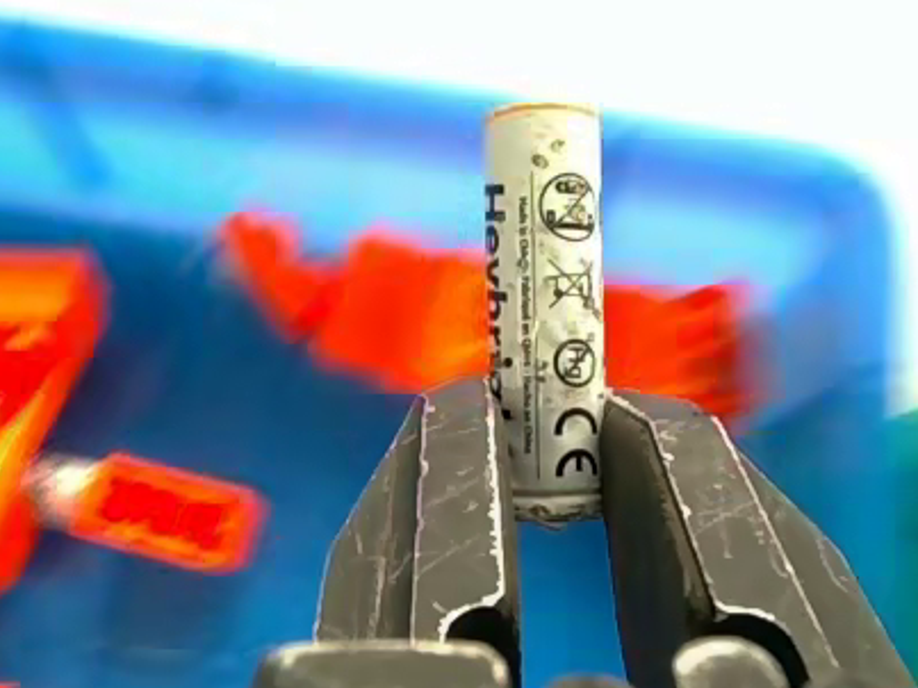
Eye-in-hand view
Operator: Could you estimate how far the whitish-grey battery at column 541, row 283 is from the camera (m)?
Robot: Somewhere near 0.10 m.
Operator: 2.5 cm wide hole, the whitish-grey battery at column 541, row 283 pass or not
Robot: Yes.
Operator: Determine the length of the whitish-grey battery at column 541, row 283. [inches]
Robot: About 2 in, I think.
